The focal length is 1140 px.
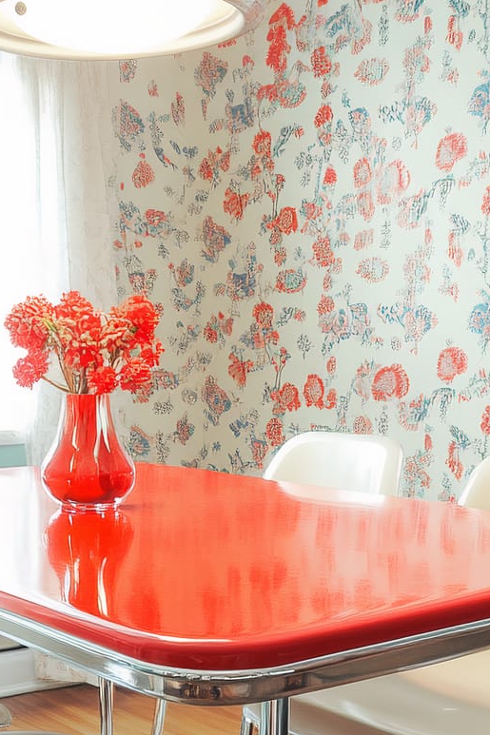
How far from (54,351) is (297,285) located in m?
1.98

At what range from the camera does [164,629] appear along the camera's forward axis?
1080mm

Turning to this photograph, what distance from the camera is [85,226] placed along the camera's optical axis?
12.4 feet

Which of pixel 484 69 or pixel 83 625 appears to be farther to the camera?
pixel 484 69

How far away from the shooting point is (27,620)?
1239 millimetres

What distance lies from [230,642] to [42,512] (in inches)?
39.1

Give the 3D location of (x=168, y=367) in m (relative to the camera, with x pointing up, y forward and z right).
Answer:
(0.00, 4.18, -0.28)

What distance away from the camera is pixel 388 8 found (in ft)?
11.7

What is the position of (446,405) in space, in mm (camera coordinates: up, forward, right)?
(-114, 3376, 592)

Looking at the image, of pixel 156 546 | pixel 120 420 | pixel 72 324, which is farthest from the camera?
pixel 120 420

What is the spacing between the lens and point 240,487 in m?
2.26

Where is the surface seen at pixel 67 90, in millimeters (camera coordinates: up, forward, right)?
(890, 3751, -577)

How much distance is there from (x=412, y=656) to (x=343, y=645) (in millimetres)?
121

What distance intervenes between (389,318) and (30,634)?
8.02ft

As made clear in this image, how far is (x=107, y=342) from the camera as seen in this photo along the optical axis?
1.96 m

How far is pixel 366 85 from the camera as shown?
3650 millimetres

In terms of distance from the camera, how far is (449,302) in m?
3.38

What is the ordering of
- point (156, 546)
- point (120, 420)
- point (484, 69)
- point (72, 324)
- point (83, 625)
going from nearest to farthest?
1. point (83, 625)
2. point (156, 546)
3. point (72, 324)
4. point (484, 69)
5. point (120, 420)

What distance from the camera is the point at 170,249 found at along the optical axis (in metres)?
4.18

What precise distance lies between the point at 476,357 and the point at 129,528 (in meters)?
1.76

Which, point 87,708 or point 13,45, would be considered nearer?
point 13,45

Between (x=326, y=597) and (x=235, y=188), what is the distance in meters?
3.06

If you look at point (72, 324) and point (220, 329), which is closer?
point (72, 324)
